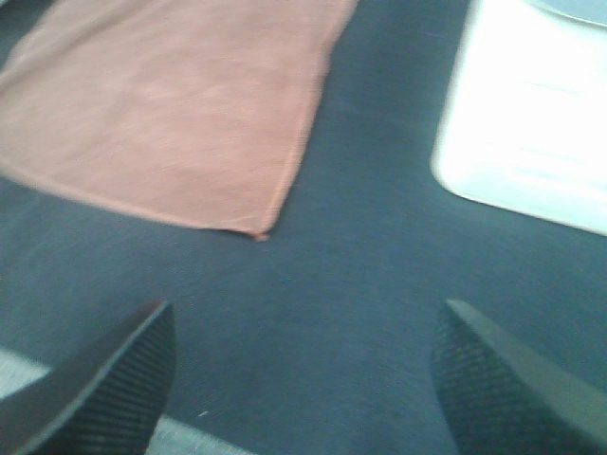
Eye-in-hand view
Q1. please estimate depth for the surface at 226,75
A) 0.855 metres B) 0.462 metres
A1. B

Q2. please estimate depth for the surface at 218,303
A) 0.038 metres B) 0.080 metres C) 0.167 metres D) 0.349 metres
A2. D

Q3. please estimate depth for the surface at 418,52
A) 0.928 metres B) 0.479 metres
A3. B

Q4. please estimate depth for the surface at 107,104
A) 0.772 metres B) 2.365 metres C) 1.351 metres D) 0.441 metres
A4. D

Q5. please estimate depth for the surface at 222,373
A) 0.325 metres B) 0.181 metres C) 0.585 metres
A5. A

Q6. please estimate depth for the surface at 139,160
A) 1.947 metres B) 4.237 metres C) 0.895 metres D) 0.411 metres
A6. D

